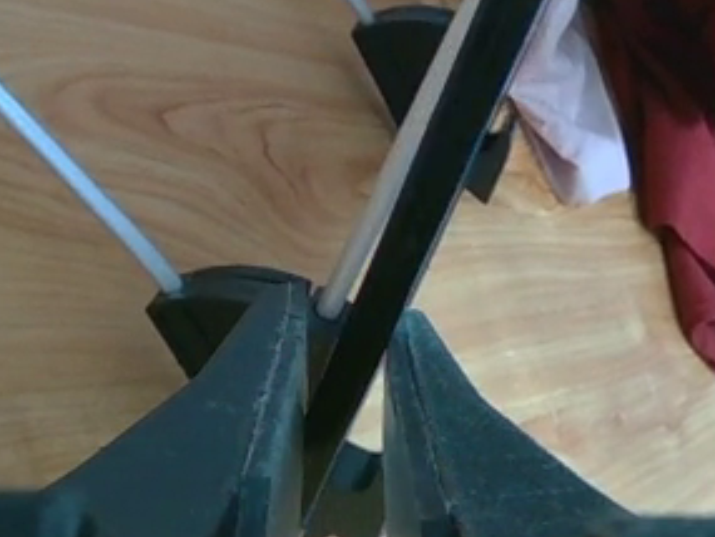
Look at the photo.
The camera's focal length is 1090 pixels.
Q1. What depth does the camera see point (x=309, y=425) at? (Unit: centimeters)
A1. approx. 13.3 cm

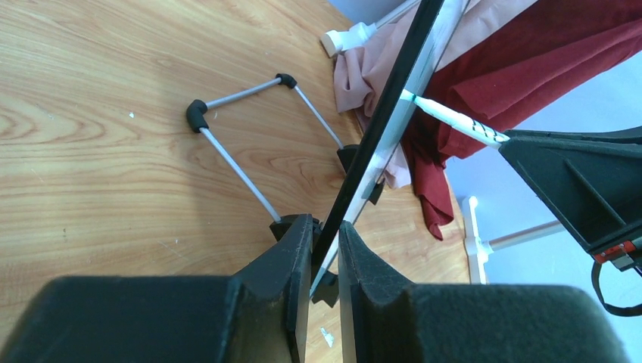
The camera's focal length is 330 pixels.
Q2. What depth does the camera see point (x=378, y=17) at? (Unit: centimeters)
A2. approx. 64.9 cm

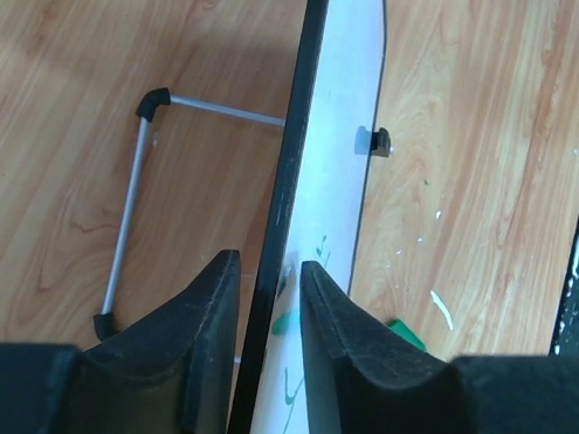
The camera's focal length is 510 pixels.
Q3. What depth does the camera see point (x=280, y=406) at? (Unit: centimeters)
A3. approx. 14.6 cm

